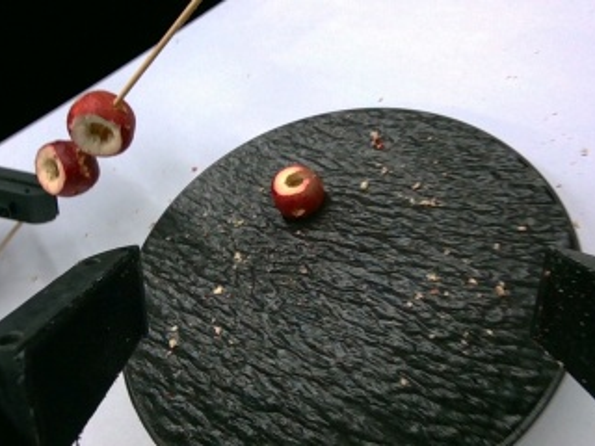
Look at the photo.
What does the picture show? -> A round black textured plate scattered with crumbs holds a small red fruit-like ball, while more red balls are on a skewer at the upper left.
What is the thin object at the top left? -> A wooden skewer
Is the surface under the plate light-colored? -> Yes, it's whitish.
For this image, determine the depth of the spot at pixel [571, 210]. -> 19 centimeters
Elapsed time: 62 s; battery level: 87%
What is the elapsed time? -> The elapsed time is 62 seconds.
